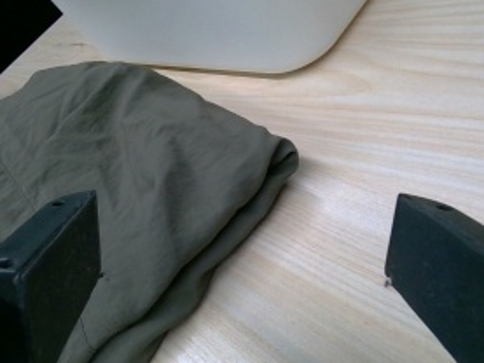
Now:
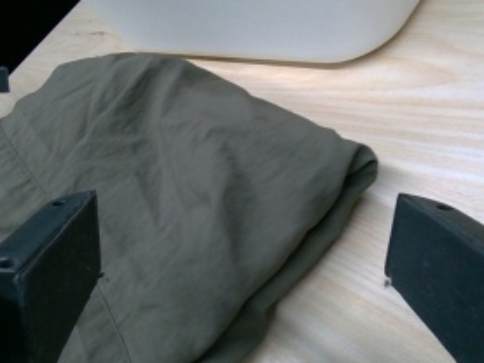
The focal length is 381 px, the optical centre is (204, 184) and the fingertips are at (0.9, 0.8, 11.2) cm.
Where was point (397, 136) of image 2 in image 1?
[322, 135]
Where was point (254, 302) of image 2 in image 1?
[189, 270]
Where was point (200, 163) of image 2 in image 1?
[150, 154]
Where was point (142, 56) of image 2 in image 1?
[112, 64]
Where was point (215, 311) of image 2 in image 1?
[154, 276]
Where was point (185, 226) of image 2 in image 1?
[137, 209]
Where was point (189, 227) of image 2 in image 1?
[140, 210]
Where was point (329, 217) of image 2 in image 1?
[255, 199]
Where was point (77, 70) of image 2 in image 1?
[53, 76]
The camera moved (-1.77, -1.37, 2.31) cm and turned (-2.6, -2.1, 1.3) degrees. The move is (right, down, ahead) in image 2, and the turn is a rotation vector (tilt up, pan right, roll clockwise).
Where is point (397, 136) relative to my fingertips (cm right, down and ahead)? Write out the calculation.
In image 1: (322, 135)
Lens distortion: small
Corrected for the turn = (322, 135) rotated by (2.6, 2.1, -1.3) degrees = (337, 114)
Disparity in x = 337 - 397 = -60 px
Pixels from centre = 337 - 204 = 133 px
Depth = (focal length * move right - pixels from centre * move ahead) / disparity = (381 * (-1.77) - 133 * 2.31) / (-60) = (-674.37 - 307.23) / (-60) = -981.6 / (-60) = 16.4 cm
Right of the camera = (x - centre x) * depth / focal length = (397 - 204) * 16.4 / 381 = 8.3 cm
Down from the camera = (y - centre y) * depth / focal length = (136 - 184) * 16.4 / 381 = -2.1 cm
Offset = (right, down, depth) - fingertips = (8.3, -2.1, 16.4) - (0.9, 0.8, 11.2) = (7.4, -2.9, 5.2) cm
Is that point where the fingertips would close? no
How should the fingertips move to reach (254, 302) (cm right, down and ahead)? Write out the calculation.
In image 1: (189, 270)
Lens distortion: small
Corrected for the turn = (189, 270) rotated by (2.6, 2.1, -1.3) degrees = (205, 252)
Disparity in y = 252 - 302 = -50 px
Pixels from centre = 252 - 184 = 68 px
Depth = (focal length * move down - pixels from centre * move ahead) / disparity = (381 * (-1.37) - 68 * 2.31) / (-50) = (-521.97 - 157.08) / (-50) = -679.05 / (-50) = 13.6 cm
Right of the camera = (x - centre x) * depth / focal length = (254 - 204) * 13.6 / 381 = 1.8 cm
Down from the camera = (y - centre y) * depth / focal length = (302 - 184) * 13.6 / 381 = 4.2 cm
Offset = (right, down, depth) - fingertips = (1.8, 4.2, 13.6) - (0.9, 0.8, 11.2) = (0.9, 3.4, 2.4) cm
Is that point where the fingertips would close? no
